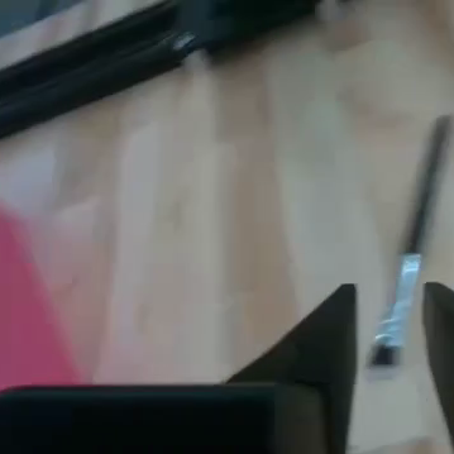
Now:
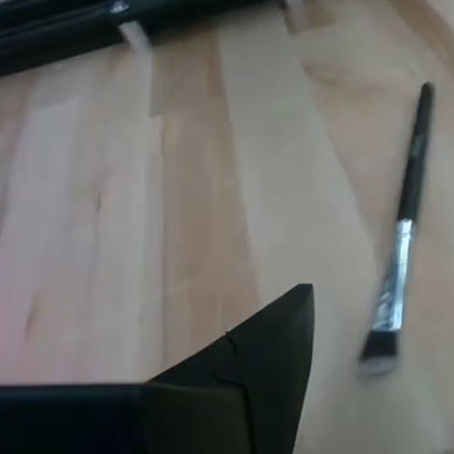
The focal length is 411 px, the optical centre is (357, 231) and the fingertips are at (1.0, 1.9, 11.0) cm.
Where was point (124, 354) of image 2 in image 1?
[207, 350]
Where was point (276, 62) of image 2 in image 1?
[316, 86]
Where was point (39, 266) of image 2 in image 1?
[143, 275]
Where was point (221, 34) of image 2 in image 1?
[270, 54]
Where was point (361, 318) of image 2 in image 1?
[372, 333]
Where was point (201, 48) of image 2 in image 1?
[253, 70]
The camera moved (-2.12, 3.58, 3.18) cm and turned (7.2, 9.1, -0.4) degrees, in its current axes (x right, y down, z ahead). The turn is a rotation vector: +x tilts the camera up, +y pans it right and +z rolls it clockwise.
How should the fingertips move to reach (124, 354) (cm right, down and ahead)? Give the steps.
Same point in image 1: (207, 350)
Lens distortion: small
With the camera's turn undone = (207, 350) rotated by (-7.2, -9.1, 0.4) degrees = (117, 419)
Parallax in y = 419 − 354 = 65 px
Pixels from centre = 419 − 231 = 188 px
Depth = (focal length × move down − pixels from centre × move ahead) ÷ parallax = (411 × 3.58 − 188 × 3.18) ÷ 65 = (1471.38 − 597.84) ÷ 65 = 873.54 ÷ 65 = 13.4 cm
Right of the camera = (x − centre x) × depth ÷ focal length = (124 − 357) × 13.4 ÷ 411 = -7.6 cm
Down from the camera = (y − centre y) × depth ÷ focal length = (354 − 231) × 13.4 ÷ 411 = 4.0 cm
From the fingertips = (right, down, depth) − fingertips = (-7.6, 4.0, 13.4) − (1.0, 1.9, 11.0) = (-8.6, 2.1, 2.4) cm
Is that point where the fingertips would close? no
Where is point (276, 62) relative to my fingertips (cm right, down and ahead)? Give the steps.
Same point in image 1: (316, 86)
Lens distortion: small
With the camera's turn undone = (316, 86) rotated by (-7.2, -9.1, 0.4) degrees = (252, 138)
Parallax in y = 138 − 62 = 76 px
Pixels from centre = 138 − 231 = -93 px
Depth = (focal length × move down − pixels from centre × move ahead) ÷ parallax = (411 × 3.58 − (-93) × 3.18) ÷ 76 = (1471.38 − (-295.74)) ÷ 76 = 1767.12 ÷ 76 = 23.3 cm
Right of the camera ≈ -4.7 cm
Down from the camera ≈ -9.7 cm
From the fingertips = (right, down, depth) − fingertips = (-4.7, -9.7, 23.3) − (1.0, 1.9, 11.0) = (-5.7, -11.6, 12.3) cm
Is that point where the fingertips would close? no
